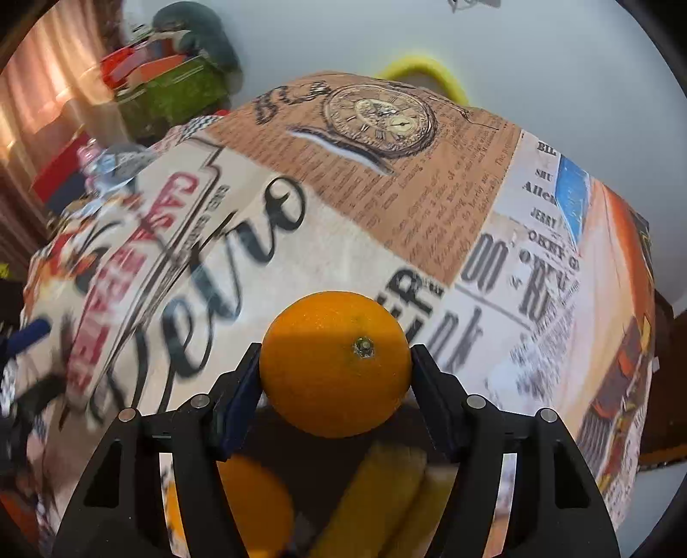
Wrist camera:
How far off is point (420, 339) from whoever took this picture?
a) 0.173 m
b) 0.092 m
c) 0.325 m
a) 0.173 m
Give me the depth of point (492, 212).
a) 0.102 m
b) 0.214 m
b) 0.214 m
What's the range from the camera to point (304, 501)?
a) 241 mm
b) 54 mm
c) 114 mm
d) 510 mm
c) 114 mm
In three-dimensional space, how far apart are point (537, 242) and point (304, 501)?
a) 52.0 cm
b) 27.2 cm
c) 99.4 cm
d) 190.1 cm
b) 27.2 cm
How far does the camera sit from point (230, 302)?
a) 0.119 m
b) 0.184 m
b) 0.184 m
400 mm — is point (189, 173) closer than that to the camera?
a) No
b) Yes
b) Yes
